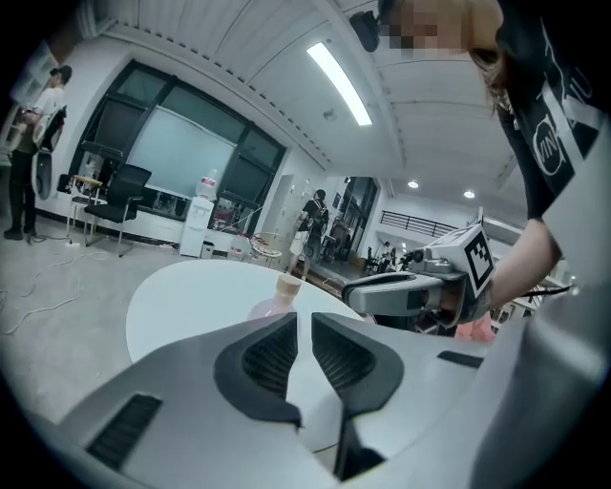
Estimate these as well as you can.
> Which is closer to where the photo was taken from, point (326, 116) or point (274, 119)?
point (326, 116)
> Find the distance between point (300, 248) and the camera. No need to be exact.
2.7 meters
> The container at (284, 292) is less than 0.1 meters from camera, true?
no
